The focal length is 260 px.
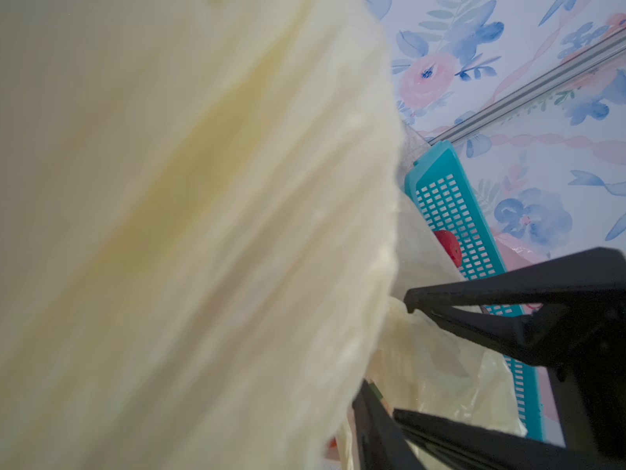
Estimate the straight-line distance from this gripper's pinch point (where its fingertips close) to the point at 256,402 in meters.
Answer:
0.024

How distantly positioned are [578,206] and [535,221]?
7.5 centimetres

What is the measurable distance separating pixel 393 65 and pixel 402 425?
1.930 feet

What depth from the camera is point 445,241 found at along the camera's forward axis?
399 mm

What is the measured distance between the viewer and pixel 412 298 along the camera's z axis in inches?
5.05

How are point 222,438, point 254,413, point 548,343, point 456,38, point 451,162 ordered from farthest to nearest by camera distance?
1. point 456,38
2. point 451,162
3. point 548,343
4. point 254,413
5. point 222,438

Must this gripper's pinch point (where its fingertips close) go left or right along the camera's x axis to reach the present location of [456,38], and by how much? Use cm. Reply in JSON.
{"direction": "right", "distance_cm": 27.3}

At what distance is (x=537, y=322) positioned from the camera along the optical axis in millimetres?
129

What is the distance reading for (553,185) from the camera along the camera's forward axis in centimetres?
62.0

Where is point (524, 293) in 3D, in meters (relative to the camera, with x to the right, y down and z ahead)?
(0.085, 0.022, 0.108)

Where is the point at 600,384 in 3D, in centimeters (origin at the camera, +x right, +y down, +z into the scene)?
(12.5, 6.0, 11.7)

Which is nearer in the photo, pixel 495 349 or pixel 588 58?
pixel 495 349

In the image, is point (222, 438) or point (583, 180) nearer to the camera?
point (222, 438)

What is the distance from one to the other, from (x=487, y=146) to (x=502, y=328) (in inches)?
29.06

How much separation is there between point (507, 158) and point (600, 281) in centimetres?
72.8

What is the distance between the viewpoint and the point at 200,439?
94 millimetres

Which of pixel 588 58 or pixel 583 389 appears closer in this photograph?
pixel 583 389

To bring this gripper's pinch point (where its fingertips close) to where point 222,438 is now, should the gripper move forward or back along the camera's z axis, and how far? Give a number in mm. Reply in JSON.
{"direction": "back", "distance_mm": 30}

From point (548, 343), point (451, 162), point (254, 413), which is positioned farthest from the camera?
point (451, 162)

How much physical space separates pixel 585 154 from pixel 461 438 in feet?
2.529

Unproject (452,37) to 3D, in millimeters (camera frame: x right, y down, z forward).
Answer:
(260, -345, 501)

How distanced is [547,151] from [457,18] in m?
0.377

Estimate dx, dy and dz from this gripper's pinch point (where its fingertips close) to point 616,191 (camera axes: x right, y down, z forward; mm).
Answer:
(618, -135, 458)

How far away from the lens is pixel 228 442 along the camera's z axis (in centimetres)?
6.4

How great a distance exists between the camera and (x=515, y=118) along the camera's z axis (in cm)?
67.8

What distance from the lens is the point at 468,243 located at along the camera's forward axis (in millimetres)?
456

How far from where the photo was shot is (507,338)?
12.9cm
